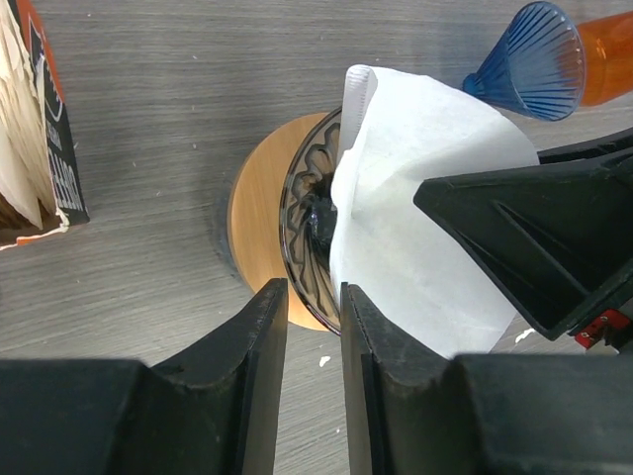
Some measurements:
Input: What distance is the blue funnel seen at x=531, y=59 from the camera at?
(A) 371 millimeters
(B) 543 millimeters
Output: (A)
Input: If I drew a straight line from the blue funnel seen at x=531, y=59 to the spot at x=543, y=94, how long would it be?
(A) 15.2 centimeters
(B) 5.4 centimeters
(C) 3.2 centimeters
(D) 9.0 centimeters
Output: (C)
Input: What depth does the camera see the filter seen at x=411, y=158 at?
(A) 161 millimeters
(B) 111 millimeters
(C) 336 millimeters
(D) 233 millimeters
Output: (A)
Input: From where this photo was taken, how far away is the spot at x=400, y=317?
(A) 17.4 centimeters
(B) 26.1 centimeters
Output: (A)
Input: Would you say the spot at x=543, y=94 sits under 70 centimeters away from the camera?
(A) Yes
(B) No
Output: (A)
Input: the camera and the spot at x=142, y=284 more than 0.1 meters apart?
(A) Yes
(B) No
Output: (A)
